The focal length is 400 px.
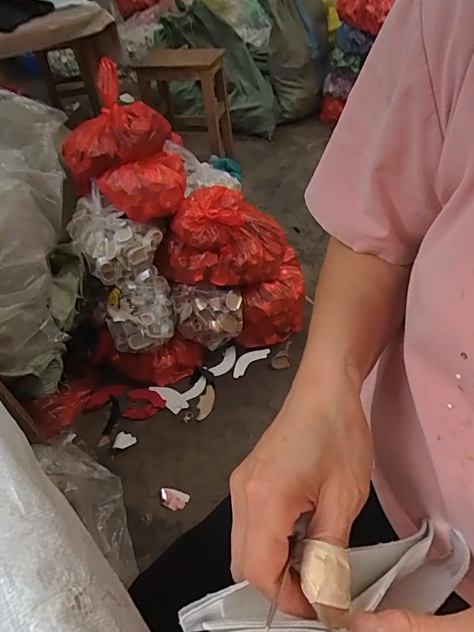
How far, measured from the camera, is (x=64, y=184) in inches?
39.87

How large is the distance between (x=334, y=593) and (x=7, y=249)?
86.5 centimetres

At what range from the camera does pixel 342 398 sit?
20.9 cm

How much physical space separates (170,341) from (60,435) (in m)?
0.37

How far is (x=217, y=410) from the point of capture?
1.08 metres

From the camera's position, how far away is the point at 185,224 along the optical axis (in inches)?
38.93

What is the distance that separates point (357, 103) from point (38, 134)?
0.98 metres

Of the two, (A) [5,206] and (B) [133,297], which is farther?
(B) [133,297]

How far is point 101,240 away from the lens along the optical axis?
3.210ft

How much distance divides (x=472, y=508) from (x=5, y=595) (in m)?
0.25

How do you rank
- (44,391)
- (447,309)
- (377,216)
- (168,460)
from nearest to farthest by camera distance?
(447,309) → (377,216) → (44,391) → (168,460)

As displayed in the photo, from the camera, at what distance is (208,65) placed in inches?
65.56

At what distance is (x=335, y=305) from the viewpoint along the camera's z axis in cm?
27.0

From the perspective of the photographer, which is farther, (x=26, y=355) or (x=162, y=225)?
(x=162, y=225)

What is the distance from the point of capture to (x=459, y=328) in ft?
0.65

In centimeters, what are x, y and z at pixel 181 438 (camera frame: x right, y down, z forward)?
(-14.2, 31.6, 103.1)

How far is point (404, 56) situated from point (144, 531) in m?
0.96

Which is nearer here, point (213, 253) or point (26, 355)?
point (26, 355)

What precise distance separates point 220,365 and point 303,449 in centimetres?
97.8

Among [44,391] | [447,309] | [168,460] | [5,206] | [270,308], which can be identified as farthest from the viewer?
[270,308]

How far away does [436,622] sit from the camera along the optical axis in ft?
0.51

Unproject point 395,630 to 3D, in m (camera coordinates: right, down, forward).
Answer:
(0.064, 0.126, 0.160)

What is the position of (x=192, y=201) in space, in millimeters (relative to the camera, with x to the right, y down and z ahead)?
(-114, -294, 1029)
